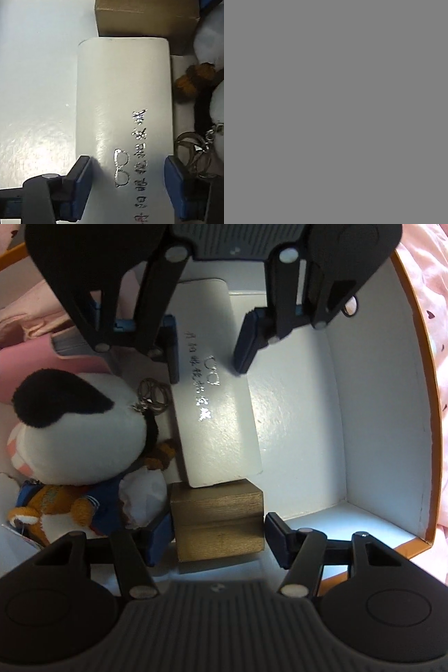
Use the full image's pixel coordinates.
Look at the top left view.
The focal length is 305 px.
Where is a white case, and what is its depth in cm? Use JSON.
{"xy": [126, 112], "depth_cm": 14.5}
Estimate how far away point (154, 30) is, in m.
0.158
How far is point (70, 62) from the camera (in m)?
0.183
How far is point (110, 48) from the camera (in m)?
0.154
